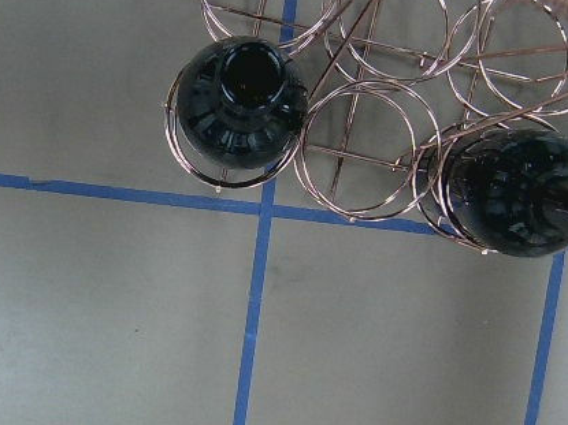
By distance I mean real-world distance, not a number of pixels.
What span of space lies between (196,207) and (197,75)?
180 mm

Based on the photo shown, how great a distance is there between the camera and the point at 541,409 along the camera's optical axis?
532 mm

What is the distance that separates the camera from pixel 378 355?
0.518m

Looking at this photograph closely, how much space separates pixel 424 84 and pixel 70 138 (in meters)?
0.281

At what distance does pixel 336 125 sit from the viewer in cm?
50.2

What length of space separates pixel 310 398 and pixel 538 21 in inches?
13.67

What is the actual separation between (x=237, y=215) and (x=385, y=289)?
0.133 metres

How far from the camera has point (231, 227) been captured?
50.2 centimetres

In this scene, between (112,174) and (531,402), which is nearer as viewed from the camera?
(112,174)

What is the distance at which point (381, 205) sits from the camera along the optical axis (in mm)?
475

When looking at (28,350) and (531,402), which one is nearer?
(28,350)

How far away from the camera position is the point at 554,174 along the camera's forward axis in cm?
32.4

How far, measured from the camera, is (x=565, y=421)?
0.535 m

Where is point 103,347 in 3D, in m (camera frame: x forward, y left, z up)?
(0.500, 0.146, -0.110)

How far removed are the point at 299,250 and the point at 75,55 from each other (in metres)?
0.233

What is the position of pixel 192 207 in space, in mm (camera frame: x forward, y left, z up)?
(499, 73, 4)

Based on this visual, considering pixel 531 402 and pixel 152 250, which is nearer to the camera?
pixel 152 250

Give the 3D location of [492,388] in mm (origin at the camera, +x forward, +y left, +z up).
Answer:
(528, -169, -144)

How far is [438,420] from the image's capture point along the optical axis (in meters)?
0.526

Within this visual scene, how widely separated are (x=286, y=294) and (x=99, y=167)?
180mm

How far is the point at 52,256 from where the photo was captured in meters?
0.492
